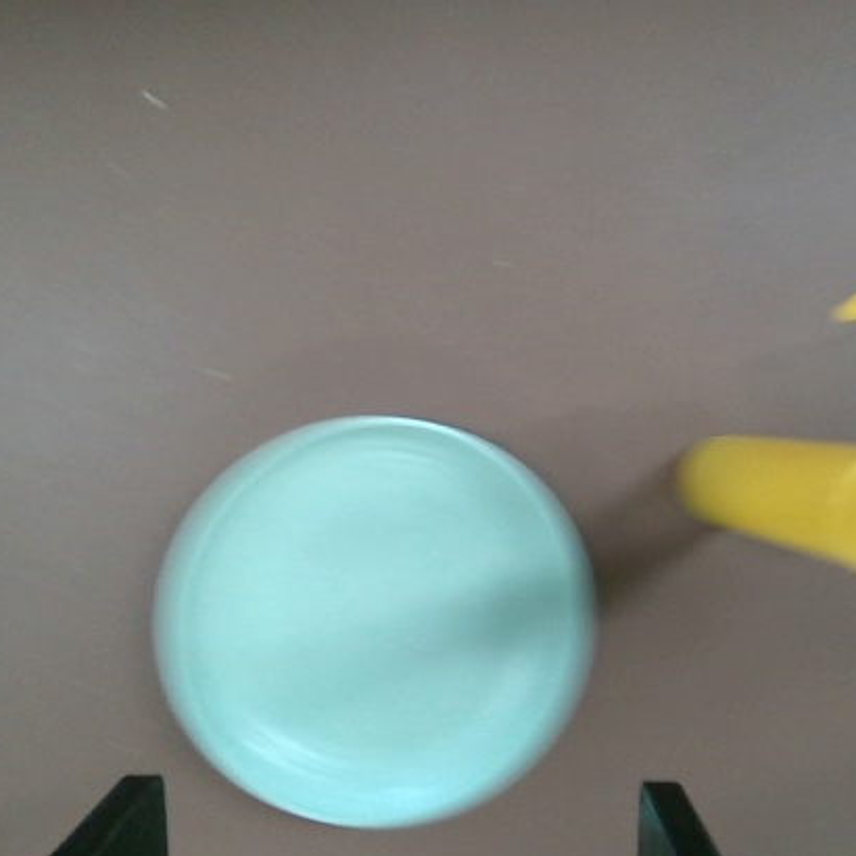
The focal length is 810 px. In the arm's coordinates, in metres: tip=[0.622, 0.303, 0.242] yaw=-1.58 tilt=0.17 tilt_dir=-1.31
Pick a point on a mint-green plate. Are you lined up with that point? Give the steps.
Mint-green plate: pixel (372, 616)
Spot straight below the gripper: (361, 592)
Offset right in the image ≈ 0.005 m
Offset up in the image ≈ -0.012 m
Image right, in the arm's axes = (cos(yaw), sin(yaw)) = (cos(-1.58), sin(-1.58)) = (-0.009, -1.000)
Image up, in the arm's axes = (-sin(yaw), cos(yaw)) = (1.000, -0.009)
Move = offset right * image right + offset up * image up = 0.005 * (-0.009, -1.000) + (-0.012) * (1.000, -0.009) = (-0.012, -0.005) m
Target = tip + move = (0.622, 0.303) + (-0.012, -0.005) = (0.610, 0.298) m
Length of the move = sqrt((-0.012)^2 + (-0.005)^2) = 0.013 m
Lined up (within 0.02 m)? 0.013 < 0.02, so yes
